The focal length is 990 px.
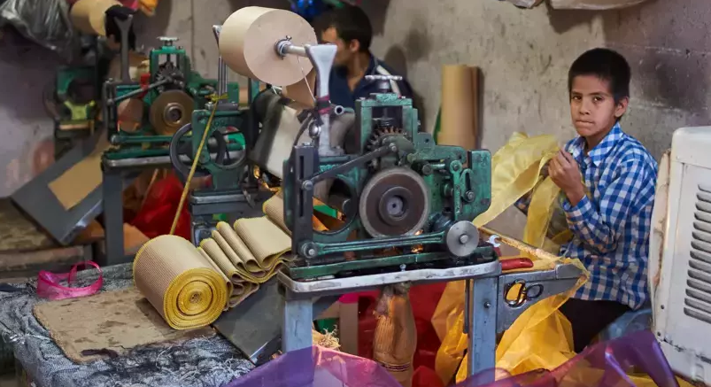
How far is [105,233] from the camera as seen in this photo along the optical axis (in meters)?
3.80

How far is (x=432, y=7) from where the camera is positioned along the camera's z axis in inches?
175

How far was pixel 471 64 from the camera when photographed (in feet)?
13.7

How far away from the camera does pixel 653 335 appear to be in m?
2.17

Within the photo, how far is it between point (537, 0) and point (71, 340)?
1.81m

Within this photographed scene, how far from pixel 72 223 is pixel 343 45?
1.35m

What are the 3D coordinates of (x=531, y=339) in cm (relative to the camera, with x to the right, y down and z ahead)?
(47, 39, 269)

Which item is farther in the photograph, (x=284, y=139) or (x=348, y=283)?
(x=284, y=139)

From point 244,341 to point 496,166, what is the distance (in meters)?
1.20

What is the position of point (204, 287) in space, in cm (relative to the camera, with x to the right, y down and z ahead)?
(-35, 21, 228)

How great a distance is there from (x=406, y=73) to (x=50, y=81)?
1.85 metres

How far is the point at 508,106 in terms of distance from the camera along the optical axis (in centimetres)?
388

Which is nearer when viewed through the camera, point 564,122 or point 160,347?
point 160,347

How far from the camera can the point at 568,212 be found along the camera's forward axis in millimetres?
2690

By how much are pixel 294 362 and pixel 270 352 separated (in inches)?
4.4

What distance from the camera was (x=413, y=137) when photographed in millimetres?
2104

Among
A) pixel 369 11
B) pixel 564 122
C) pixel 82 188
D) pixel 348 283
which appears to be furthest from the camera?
pixel 369 11

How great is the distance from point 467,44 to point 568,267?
2.04 m

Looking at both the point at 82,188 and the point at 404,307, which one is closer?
the point at 404,307

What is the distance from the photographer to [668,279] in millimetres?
2177

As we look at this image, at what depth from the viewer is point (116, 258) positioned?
12.5ft

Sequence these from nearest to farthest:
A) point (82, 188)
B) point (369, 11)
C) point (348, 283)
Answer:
point (348, 283), point (82, 188), point (369, 11)

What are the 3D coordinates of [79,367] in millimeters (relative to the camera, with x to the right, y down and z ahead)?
(-576, 363, 2091)
